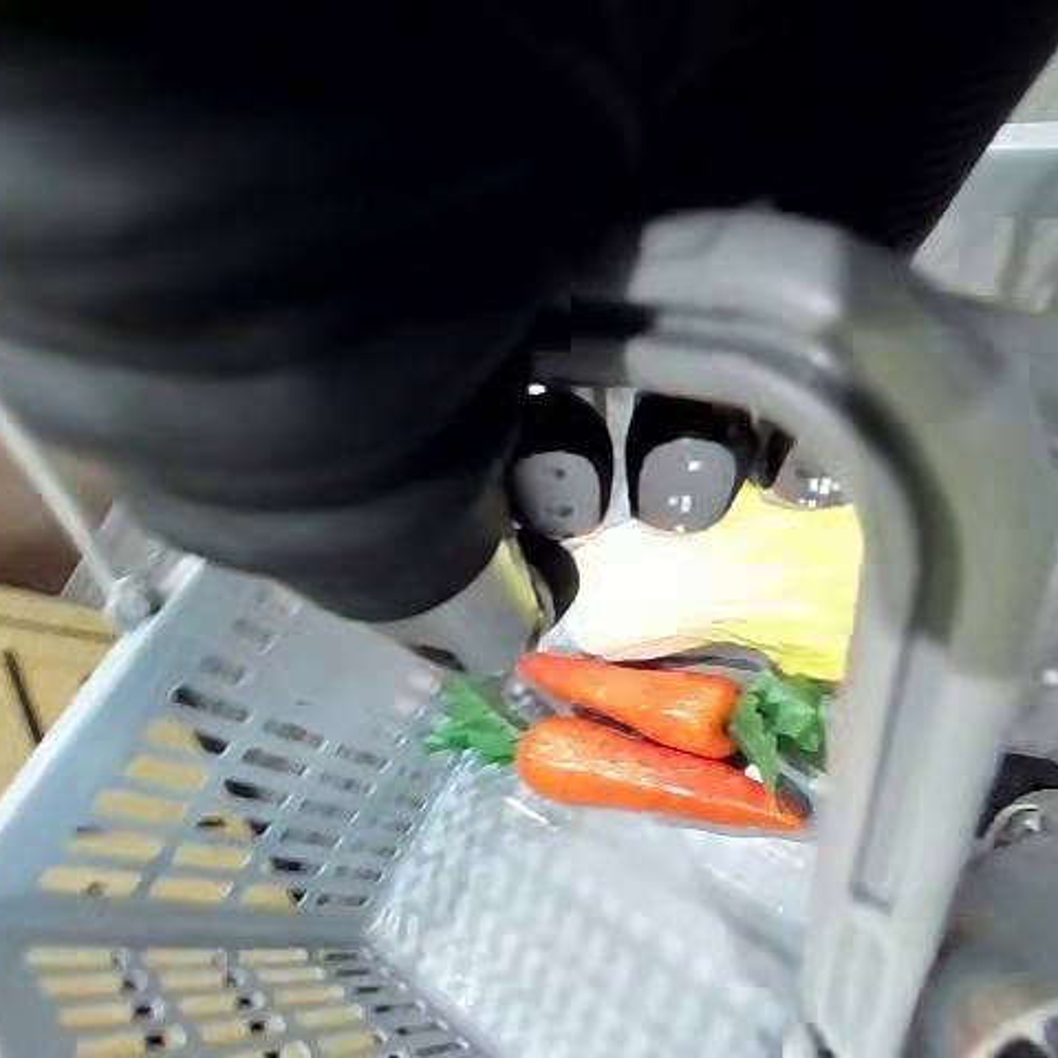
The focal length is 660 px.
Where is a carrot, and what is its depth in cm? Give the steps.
Position in the image: (682, 710)
Opposite edges: (550, 694), (729, 718)
Size in the image = √((729 - 550)² + (718 - 694)²) = 181 px
True size ≈ 8.8 cm
Depth = focal length · true size / size in the image = 660 · 8.8 / 181 = 32.1 cm
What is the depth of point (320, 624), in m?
0.31
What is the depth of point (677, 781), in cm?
29.5
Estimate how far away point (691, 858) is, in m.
0.31
